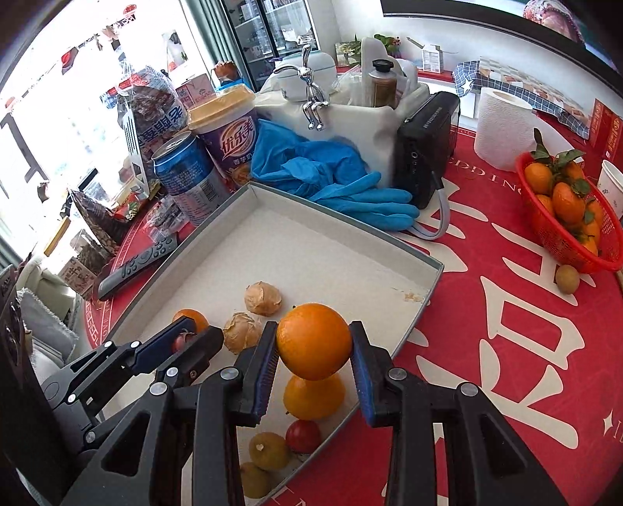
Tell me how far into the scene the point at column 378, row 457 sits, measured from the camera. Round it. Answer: about 11 cm
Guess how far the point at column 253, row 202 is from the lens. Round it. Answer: about 26 cm
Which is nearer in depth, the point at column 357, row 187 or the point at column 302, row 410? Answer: the point at column 302, row 410
